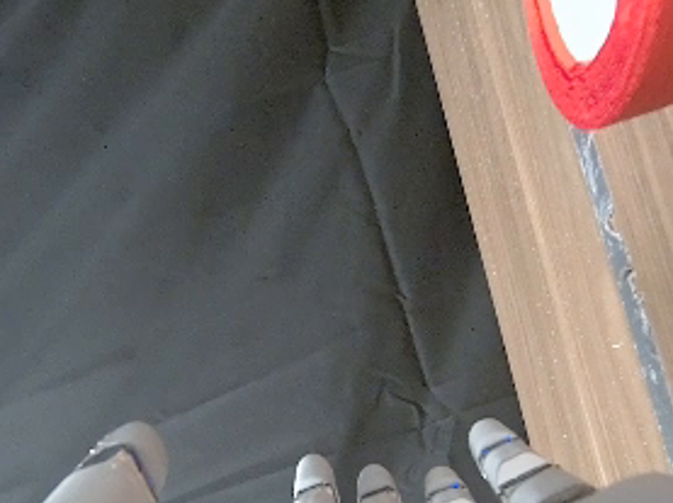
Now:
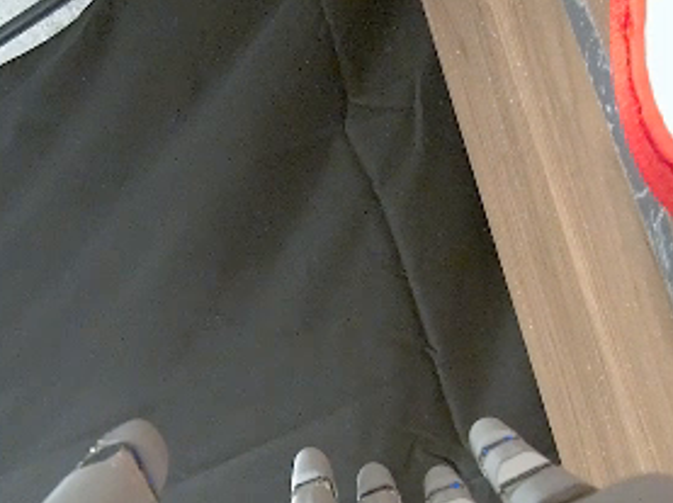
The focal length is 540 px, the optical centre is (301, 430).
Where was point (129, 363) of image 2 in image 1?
[110, 308]
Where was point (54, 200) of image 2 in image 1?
[35, 145]
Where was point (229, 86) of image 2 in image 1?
[210, 31]
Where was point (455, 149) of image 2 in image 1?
[430, 100]
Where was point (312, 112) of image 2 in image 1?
[291, 60]
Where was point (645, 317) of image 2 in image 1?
[580, 245]
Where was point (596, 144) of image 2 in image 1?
[541, 79]
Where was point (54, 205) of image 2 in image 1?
[35, 149]
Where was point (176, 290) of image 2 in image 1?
[155, 236]
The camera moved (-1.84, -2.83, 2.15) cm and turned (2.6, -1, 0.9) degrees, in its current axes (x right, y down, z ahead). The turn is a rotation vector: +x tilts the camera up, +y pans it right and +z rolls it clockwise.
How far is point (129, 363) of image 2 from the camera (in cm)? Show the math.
Same point in image 1: (110, 308)
Lens distortion: small, but non-square pixels can throw off triangulation
Depth by eye ~ 61.8 cm
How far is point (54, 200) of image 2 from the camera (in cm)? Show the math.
Same point in image 1: (35, 145)
Lens distortion: small, but non-square pixels can throw off triangulation
Depth by eye ~ 68.6 cm
